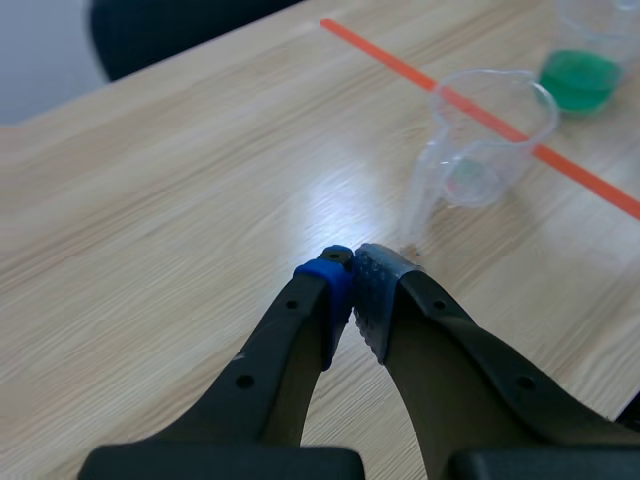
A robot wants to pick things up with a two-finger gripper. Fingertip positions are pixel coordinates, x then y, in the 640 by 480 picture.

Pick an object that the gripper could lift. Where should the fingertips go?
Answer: [[422, 148], [527, 181]]

